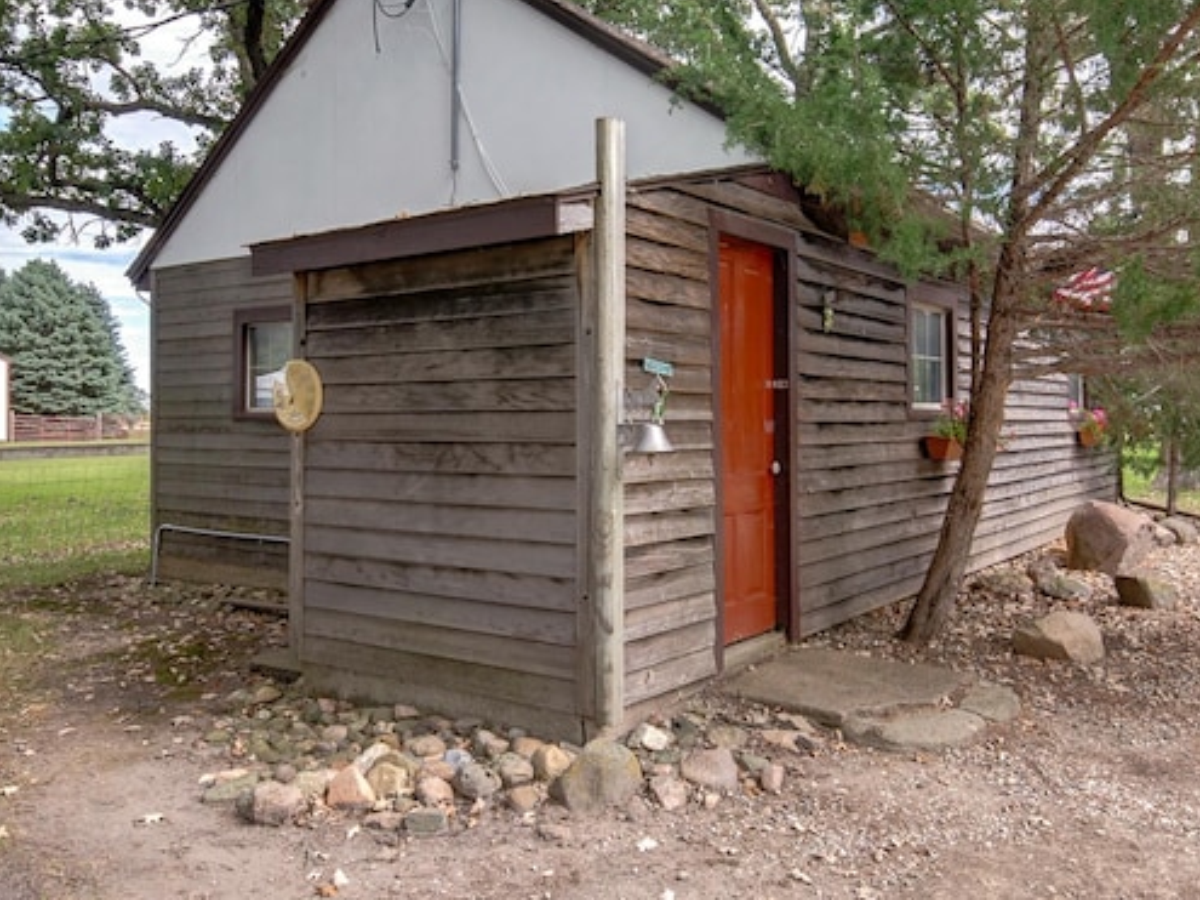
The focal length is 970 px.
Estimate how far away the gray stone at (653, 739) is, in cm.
392.6
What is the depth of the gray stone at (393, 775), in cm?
359.0
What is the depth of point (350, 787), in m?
3.490
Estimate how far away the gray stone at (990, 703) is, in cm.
444.5
